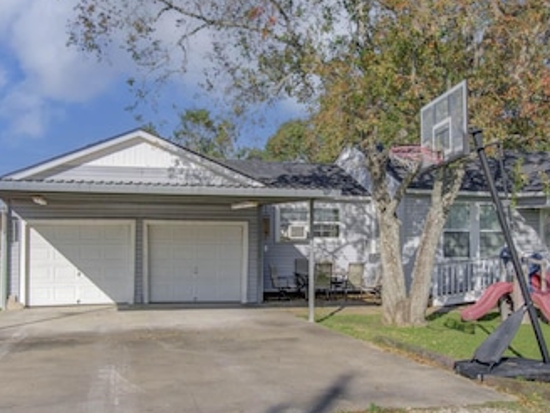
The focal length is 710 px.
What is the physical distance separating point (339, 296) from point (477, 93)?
8516mm

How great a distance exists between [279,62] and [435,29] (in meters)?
3.11

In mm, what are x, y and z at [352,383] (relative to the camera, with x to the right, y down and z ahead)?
(854, 1928, 7649)

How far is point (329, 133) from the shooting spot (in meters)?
11.6

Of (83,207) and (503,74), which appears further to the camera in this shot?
(83,207)

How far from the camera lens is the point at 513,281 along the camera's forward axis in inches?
535

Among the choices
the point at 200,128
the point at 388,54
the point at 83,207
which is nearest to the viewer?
the point at 388,54

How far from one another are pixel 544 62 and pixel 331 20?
3.62m

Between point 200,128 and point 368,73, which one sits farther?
point 200,128

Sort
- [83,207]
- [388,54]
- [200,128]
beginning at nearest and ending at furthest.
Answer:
[388,54] → [83,207] → [200,128]

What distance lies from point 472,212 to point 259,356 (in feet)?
32.7

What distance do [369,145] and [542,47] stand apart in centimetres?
331

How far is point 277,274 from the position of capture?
18.4 meters

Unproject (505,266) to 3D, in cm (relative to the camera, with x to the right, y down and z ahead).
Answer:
(506, 130, 1523)

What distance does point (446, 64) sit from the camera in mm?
11290

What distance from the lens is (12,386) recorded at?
25.1 feet

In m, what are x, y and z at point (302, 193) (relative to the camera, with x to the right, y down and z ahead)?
(0.52, -0.23, 13.07)

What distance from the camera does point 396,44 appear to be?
10788 millimetres

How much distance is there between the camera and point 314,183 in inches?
733

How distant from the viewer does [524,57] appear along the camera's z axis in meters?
11.4

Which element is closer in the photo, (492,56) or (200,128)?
(492,56)

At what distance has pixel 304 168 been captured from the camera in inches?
810

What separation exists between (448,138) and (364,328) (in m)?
4.35
